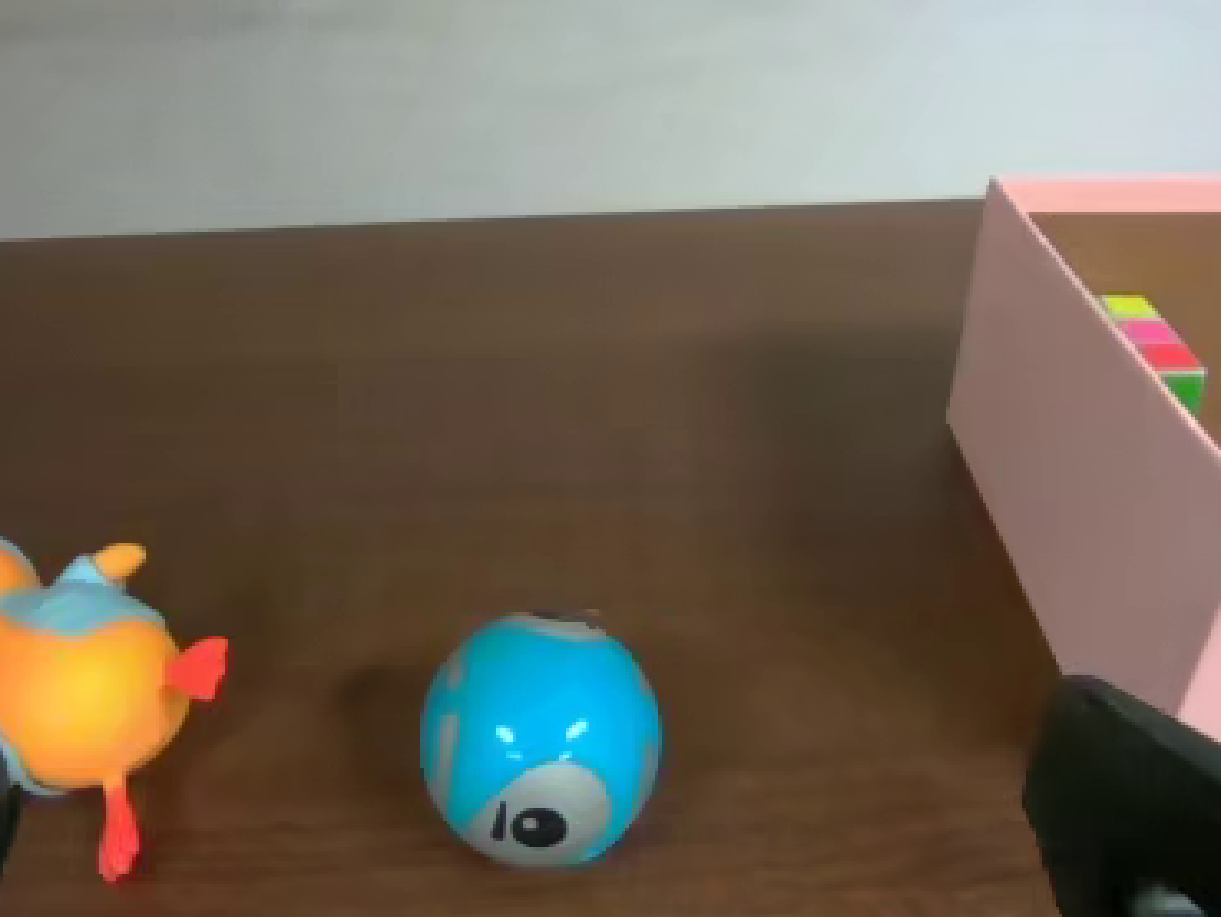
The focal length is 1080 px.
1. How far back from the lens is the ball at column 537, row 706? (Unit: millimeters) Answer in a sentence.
The ball at column 537, row 706 appears at a camera distance of 244 millimeters.
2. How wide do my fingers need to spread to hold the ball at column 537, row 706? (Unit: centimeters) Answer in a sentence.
The width of the ball at column 537, row 706 is 5.6 centimeters.
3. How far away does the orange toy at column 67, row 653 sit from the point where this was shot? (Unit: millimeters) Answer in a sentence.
The z-distance from the camera to the orange toy at column 67, row 653 is 273 millimeters.
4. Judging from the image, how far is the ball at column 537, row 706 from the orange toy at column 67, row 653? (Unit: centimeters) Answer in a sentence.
As the crow flies, the ball at column 537, row 706 to the orange toy at column 67, row 653 is 12.3 centimeters.
